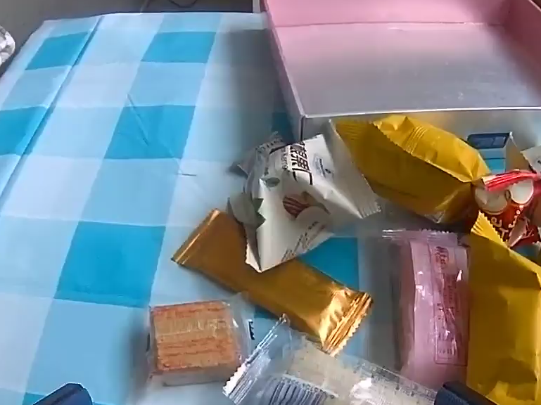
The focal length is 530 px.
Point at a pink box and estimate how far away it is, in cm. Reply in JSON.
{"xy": [468, 58], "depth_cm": 40.6}
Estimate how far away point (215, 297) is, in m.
0.275
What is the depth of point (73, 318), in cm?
26.6
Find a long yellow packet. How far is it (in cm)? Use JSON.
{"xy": [316, 303], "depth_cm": 26.7}
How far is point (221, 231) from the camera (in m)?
0.296
